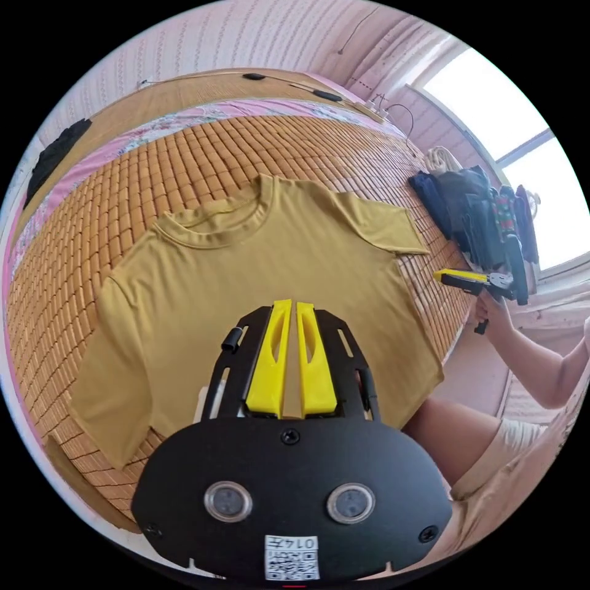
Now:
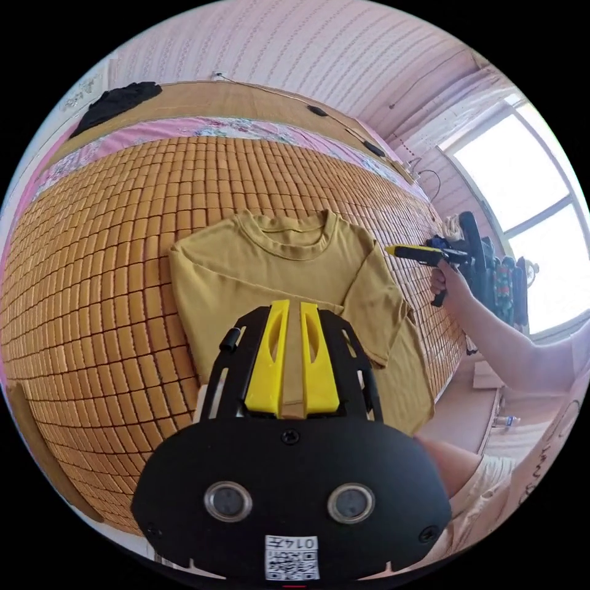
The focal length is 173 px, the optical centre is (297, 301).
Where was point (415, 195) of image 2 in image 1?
[387, 132]
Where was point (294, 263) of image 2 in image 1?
[225, 250]
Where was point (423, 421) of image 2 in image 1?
[430, 388]
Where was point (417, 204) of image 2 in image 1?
[391, 142]
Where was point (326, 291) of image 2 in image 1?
[273, 270]
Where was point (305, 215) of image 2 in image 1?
[236, 189]
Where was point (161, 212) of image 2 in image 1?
[97, 248]
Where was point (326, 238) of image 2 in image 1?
[264, 208]
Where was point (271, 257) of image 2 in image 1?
[199, 253]
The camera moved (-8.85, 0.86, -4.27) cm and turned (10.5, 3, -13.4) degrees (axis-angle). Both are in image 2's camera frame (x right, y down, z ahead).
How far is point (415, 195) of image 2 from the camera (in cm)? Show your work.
Same point in image 1: (387, 132)
Lens distortion: too large to triangulate
Depth by eye ≈ 75.2 cm
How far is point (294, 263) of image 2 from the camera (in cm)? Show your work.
Same point in image 1: (225, 250)
Lens distortion: too large to triangulate
Depth by eye ≈ 26.3 cm
